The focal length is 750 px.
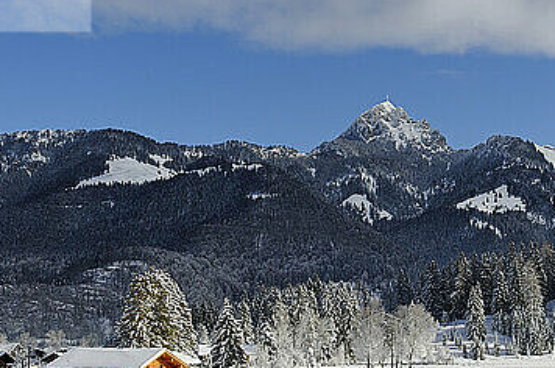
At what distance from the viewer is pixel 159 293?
80.1m

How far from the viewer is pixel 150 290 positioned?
7932 centimetres

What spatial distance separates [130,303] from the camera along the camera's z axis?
79626 millimetres

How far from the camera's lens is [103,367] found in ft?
215

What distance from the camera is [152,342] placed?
7761cm
